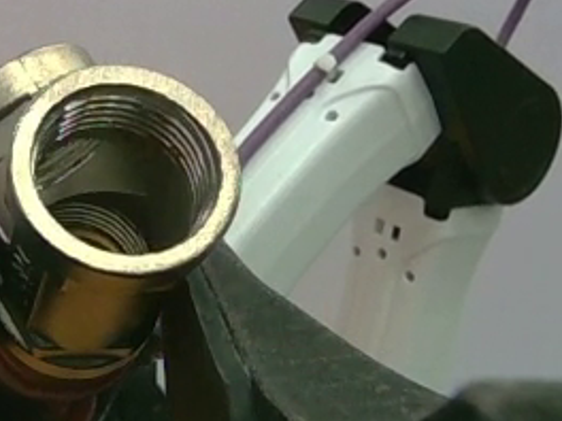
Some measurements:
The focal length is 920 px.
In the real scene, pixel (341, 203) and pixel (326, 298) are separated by 44.3 centimetres, point to point.
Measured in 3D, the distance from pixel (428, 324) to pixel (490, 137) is 10.9 centimetres.
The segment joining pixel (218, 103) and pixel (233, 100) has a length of 1.3 centimetres.
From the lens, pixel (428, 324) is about 50.3 centimetres away.
